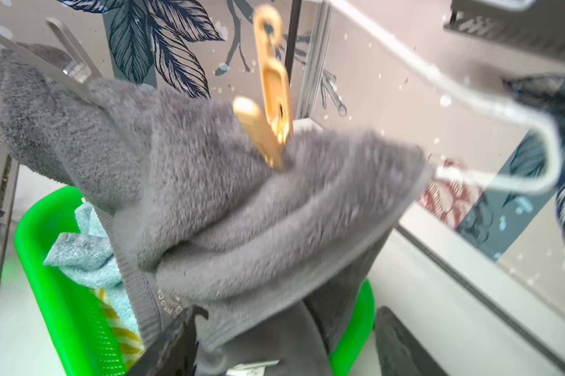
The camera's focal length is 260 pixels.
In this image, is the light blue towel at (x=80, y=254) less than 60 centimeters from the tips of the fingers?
Yes
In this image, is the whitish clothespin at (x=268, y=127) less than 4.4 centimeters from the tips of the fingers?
No
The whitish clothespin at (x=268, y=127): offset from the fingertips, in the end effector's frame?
Left 0.9 centimeters, up 5.0 centimeters, forward 5.7 centimeters
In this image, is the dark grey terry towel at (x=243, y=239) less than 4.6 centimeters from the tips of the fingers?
No
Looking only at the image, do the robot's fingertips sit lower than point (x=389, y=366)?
No
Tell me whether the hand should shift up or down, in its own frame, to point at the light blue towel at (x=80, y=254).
Down
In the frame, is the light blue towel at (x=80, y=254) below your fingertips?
No
